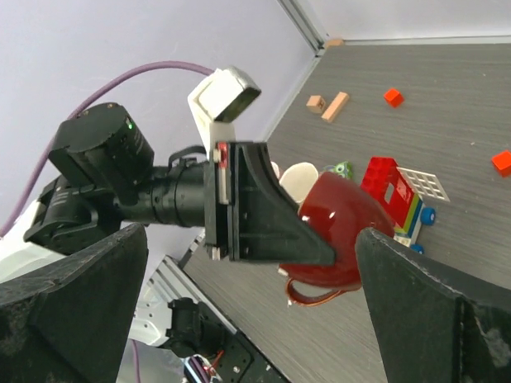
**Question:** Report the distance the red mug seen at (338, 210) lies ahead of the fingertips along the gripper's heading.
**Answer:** 9.6 centimetres

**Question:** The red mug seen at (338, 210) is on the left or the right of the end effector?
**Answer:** right

